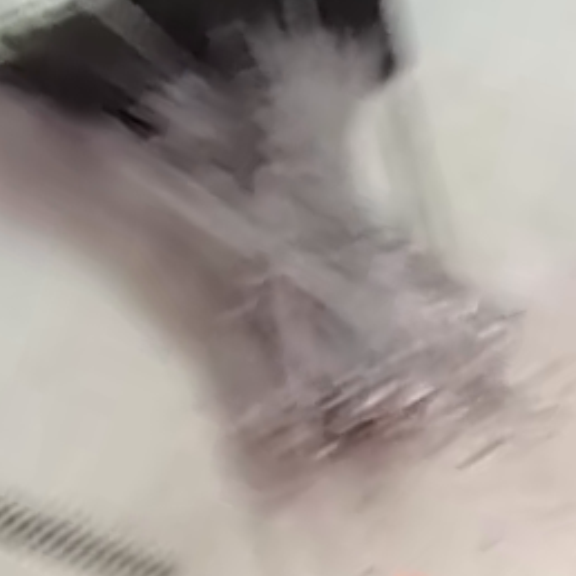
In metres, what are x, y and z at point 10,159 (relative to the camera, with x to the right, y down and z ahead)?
(-0.095, -0.044, 0.474)

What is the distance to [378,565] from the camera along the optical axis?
41.2 centimetres

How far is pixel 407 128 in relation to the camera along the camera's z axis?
47.2cm

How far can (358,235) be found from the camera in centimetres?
43.4

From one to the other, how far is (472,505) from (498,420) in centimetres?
2.8

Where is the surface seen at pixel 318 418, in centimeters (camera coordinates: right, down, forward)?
(0.9, 4.0, 41.6)

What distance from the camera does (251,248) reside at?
1.425ft

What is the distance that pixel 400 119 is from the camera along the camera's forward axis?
47.3 centimetres

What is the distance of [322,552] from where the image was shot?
0.417 m

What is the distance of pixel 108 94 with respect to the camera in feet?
1.490

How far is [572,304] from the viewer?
43.4cm

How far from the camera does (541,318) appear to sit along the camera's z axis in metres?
0.427

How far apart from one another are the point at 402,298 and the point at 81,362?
11.2 cm

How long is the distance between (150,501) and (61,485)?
31 millimetres

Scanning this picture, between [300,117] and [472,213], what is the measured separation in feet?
0.219

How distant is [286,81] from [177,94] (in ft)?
0.121

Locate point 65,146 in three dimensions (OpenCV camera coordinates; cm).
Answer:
(-7.5, -4.8, 46.6)

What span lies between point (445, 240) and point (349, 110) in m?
0.059
